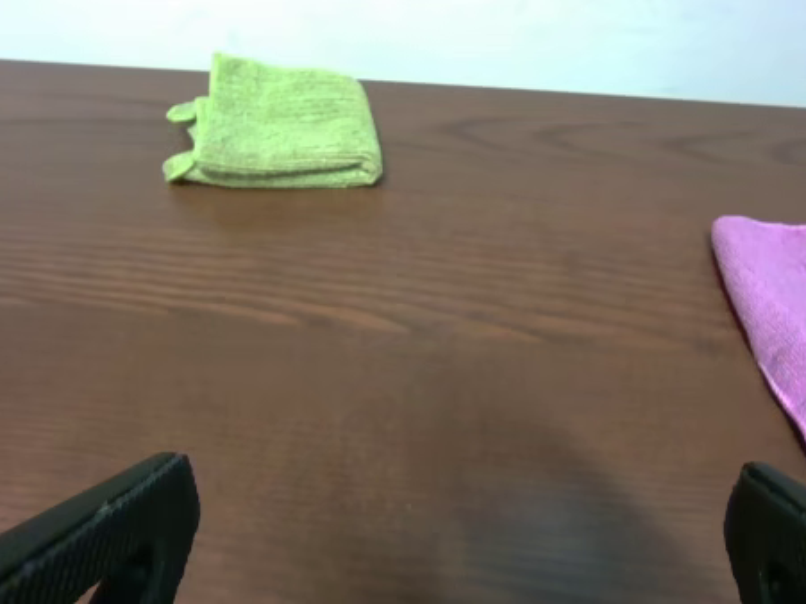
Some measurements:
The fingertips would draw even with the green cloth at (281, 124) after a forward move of 37 centimetres.
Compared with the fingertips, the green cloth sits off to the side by 13 centimetres to the left.
